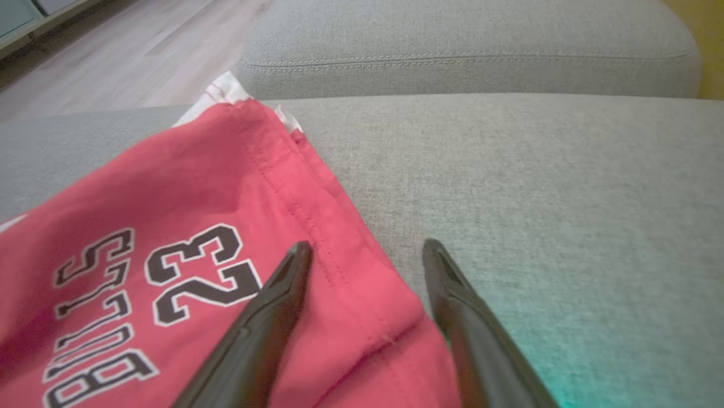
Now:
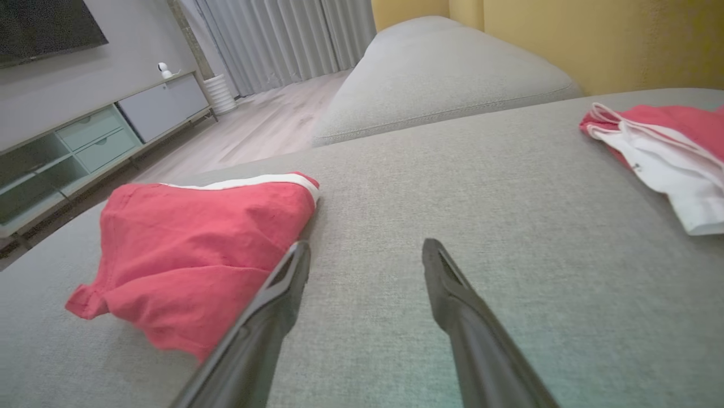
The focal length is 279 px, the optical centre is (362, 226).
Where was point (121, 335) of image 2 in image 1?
out of view
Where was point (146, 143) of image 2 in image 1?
[48, 15]
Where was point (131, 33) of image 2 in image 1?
out of view
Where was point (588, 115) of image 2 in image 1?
out of view
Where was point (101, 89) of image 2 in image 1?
out of view
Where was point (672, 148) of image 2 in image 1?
out of view
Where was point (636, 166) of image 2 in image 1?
out of view
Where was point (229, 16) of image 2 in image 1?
out of view
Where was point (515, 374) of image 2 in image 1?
on the gripper
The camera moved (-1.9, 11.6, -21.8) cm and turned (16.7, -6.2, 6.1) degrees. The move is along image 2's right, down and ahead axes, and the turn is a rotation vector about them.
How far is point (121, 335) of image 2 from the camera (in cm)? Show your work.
In image 1: out of view, so can't triangulate
Depth by eye ≈ 20.5 cm
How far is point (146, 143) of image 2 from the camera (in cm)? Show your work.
In image 1: (48, 15)
Lens distortion: too large to triangulate
Depth by eye ≈ 205.4 cm
